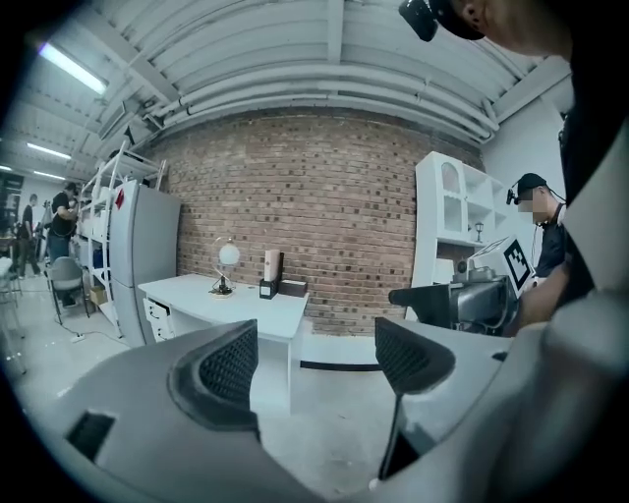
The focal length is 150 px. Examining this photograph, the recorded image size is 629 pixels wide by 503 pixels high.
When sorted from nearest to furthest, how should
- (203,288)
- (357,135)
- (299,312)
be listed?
(299,312) < (203,288) < (357,135)

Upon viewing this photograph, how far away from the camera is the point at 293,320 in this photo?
27.94 inches

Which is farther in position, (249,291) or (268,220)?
(268,220)

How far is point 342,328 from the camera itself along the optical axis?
3.901ft

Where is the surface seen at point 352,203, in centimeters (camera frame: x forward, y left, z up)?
(114.8, -29.0, 37.3)

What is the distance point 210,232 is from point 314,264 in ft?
3.348

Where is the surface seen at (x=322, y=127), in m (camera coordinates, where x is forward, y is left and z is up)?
(1.134, -0.060, 1.132)

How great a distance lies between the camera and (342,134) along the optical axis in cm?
112.7

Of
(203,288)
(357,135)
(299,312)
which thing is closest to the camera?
(299,312)

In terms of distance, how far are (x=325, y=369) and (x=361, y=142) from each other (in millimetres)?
2095

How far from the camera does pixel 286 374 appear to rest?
2.173 feet

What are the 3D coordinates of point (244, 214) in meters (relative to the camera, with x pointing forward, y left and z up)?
(1.200, 0.628, 0.309)

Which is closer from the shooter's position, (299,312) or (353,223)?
(299,312)

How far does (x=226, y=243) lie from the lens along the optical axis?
1.220 metres

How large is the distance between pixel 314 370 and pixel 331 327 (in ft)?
1.548

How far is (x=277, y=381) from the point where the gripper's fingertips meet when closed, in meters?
0.934

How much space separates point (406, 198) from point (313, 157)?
0.874m

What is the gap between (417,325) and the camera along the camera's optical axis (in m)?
0.063

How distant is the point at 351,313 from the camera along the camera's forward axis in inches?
46.46

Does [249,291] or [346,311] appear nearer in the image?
[249,291]

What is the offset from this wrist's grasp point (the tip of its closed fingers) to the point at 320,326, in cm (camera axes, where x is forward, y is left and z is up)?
(108.9, -3.2, -61.3)

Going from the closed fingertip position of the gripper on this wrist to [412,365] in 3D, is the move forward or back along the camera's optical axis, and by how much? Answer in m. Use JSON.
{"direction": "back", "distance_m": 0.059}

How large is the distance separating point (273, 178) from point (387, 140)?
1.096 meters

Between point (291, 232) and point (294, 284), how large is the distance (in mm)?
416

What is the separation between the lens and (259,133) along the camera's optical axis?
1.164 m

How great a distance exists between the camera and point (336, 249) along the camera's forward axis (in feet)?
3.833

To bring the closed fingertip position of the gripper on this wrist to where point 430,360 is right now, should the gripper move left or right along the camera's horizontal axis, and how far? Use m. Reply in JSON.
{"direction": "right", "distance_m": 0.037}
